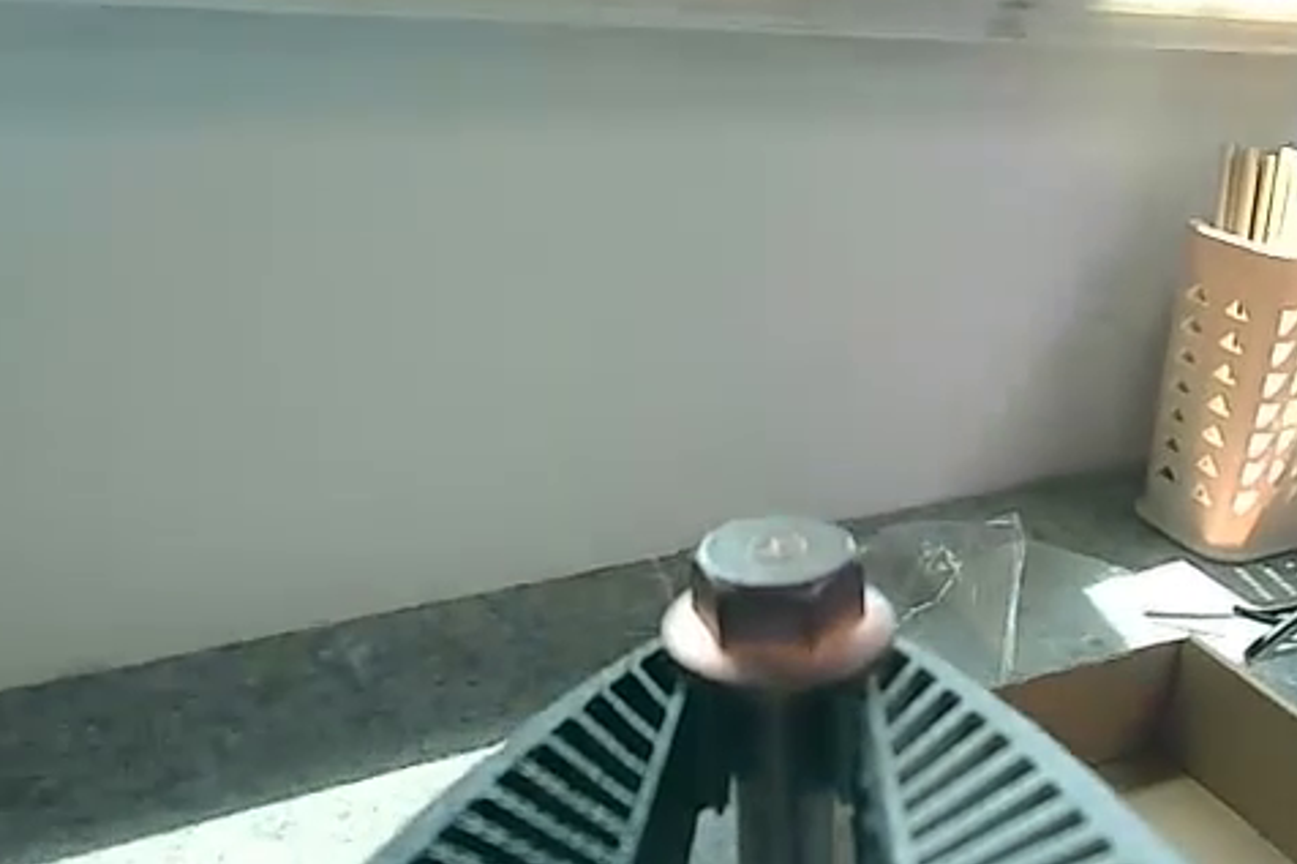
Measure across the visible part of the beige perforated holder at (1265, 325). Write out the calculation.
Physical size ≈ 15.9 cm
Opposite edges: (1243, 559), (1284, 254)
Size in pixels = √((1284 - 1243)² + (559 - 254)²) = 308 px
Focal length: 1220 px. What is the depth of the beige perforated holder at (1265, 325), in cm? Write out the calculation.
Distance = focal length × physical size / size in pixels = 1220 × 15.9 / 308 = 63.0 cm
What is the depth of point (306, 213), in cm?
44.6
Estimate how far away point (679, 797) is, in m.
0.112
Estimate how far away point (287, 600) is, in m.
0.493
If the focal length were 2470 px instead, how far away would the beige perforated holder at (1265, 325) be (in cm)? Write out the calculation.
Distance = focal length × physical size / size in pixels = 2470 × 15.9 / 308 = 127.5 cm
